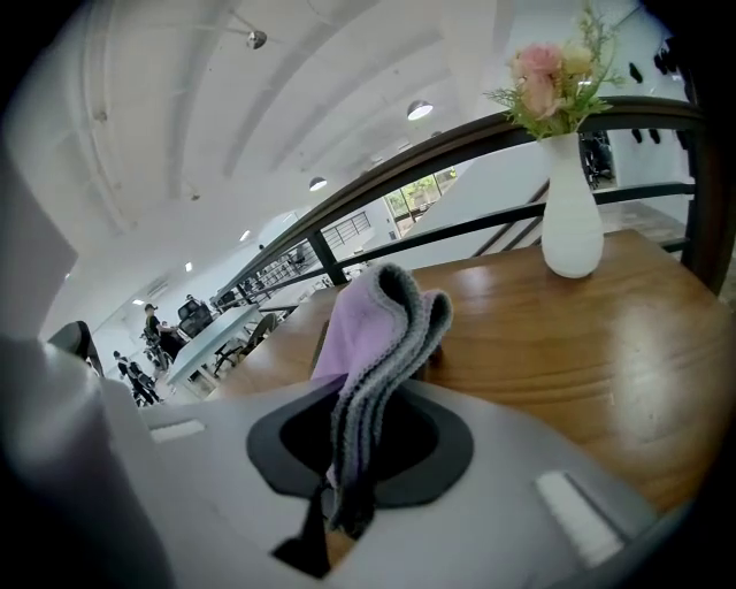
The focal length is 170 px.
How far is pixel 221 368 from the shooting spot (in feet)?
9.63

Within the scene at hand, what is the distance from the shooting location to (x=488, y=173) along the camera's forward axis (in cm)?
123.8

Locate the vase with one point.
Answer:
(572, 220)

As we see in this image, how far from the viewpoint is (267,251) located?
914 mm

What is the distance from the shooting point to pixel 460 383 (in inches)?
6.94

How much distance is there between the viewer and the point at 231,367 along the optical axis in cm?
285.6

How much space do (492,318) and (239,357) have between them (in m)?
1.32

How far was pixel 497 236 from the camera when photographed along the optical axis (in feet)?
4.70

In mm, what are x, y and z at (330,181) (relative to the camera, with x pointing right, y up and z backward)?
(-1200, 4010, -5618)

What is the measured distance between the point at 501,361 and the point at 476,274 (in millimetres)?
220

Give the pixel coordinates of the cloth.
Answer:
(373, 334)

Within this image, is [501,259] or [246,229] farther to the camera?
[246,229]

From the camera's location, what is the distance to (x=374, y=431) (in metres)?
0.07

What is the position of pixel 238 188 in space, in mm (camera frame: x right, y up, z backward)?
(-3644, 3041, -3990)

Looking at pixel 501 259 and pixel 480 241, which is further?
pixel 480 241

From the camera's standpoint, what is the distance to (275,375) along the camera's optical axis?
354mm

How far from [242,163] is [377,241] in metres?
5.14

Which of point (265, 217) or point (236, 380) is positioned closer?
point (236, 380)

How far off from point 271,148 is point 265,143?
0.35 metres
